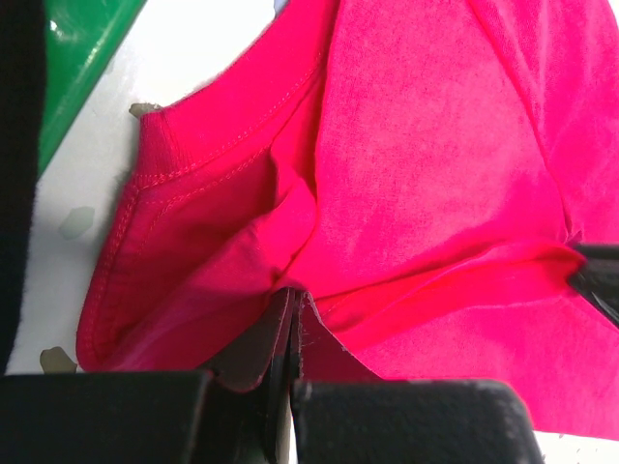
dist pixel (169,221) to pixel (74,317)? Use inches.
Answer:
The distance is about 1.6 in.
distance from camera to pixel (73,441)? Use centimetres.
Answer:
It's 3.0 cm away.
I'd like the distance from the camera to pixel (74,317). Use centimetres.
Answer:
Around 11.6 cm.
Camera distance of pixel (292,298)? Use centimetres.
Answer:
Depth: 13.0 cm.
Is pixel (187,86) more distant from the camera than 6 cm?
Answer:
yes
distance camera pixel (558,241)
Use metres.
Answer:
0.230 m or so.
